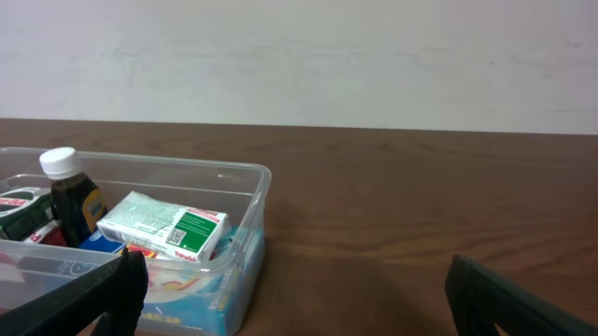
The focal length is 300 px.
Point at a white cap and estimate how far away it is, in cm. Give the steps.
Position in the image: (59, 160)
Opposite edges: (56, 149), (66, 179)
Apparent size = √((66 − 56)² + (179 − 149)²) = 32 px
Physical size ≈ 3.0 cm
Distance = focal length × physical size / apparent size = 300 × 3.0 / 32 = 28.1 cm
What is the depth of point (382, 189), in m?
0.422
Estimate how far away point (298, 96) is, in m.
0.585
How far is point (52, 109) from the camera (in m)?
0.665
